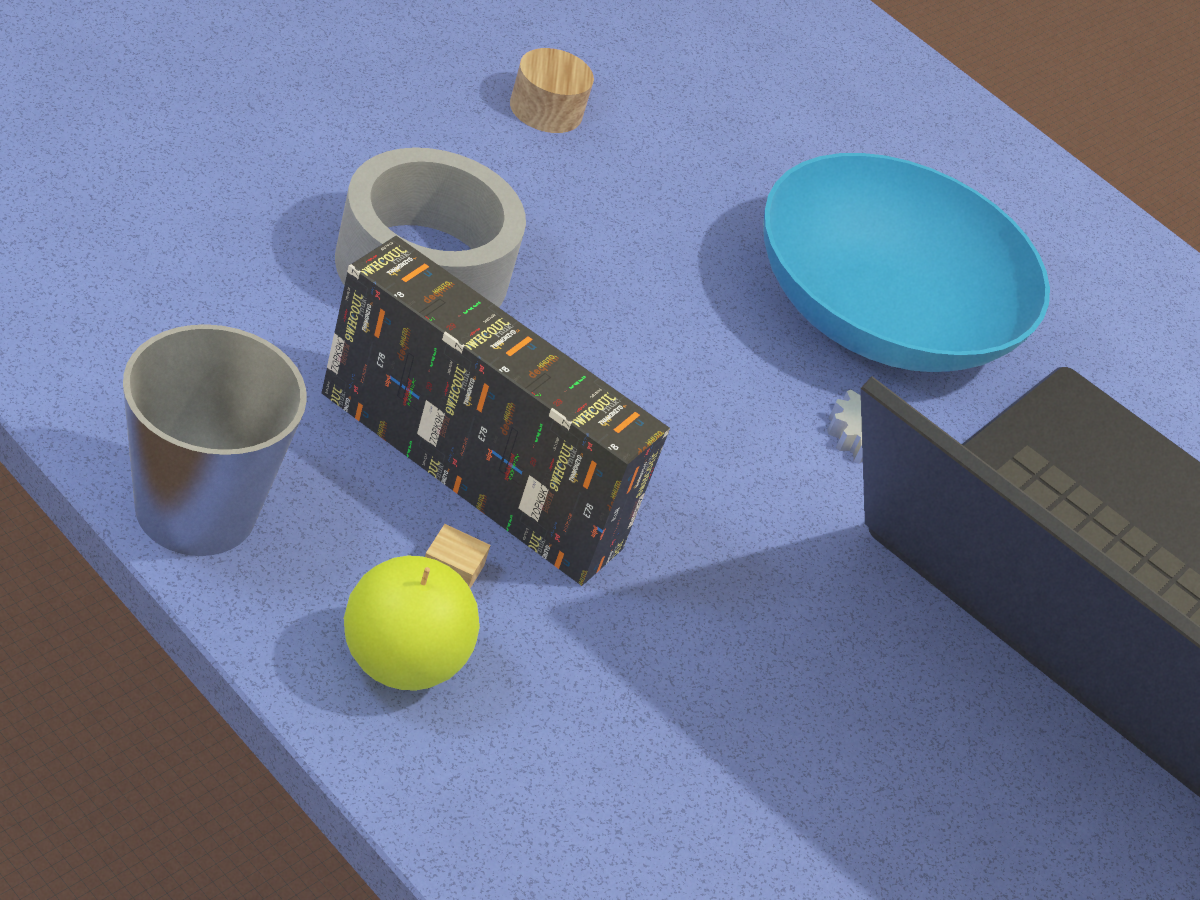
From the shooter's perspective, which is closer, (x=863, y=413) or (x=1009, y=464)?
(x=863, y=413)

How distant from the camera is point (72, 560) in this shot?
1.791 metres

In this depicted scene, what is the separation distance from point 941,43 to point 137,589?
6.517ft

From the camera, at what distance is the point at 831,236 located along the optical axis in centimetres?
127.7

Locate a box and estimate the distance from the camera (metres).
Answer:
(491, 409), 1.012 metres

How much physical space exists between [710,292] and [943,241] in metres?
0.167

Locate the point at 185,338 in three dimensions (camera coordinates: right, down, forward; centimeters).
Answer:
(-19.7, -5.3, 97.4)

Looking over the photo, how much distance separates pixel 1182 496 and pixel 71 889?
895 mm

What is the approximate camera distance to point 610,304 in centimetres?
119.5

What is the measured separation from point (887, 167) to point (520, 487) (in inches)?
15.40

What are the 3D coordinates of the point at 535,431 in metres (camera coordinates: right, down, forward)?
(-0.032, -0.009, 1.001)

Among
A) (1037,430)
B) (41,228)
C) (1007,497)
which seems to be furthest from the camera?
(1037,430)

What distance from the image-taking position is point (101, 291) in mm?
1099

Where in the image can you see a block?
(459, 552)

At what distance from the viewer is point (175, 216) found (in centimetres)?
115.4

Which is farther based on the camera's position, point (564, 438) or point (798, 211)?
point (798, 211)

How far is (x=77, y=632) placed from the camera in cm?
174.0

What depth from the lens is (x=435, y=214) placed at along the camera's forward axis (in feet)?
3.920

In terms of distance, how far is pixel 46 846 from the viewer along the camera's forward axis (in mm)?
1594
